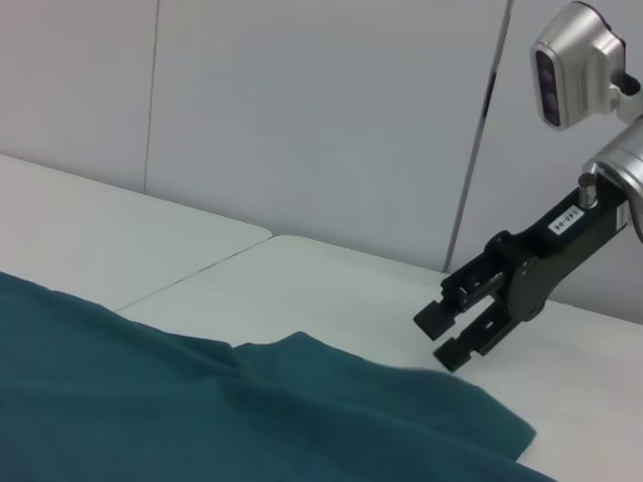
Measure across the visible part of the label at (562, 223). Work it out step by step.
Physical span ≈ 2.4 cm
Edges: (552, 232), (580, 209)
Span in the image = √((580 - 552)² + (232 - 209)²) = 36 px
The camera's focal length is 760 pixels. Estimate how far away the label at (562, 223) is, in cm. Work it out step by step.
Depth = focal length × physical span / span in the image = 760 × 2.4 / 36 = 50.7 cm
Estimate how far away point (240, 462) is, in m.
0.426
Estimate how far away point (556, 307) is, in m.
0.751
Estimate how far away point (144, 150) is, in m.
0.948
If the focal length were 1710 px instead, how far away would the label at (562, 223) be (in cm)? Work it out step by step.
Depth = focal length × physical span / span in the image = 1710 × 2.4 / 36 = 114.0 cm
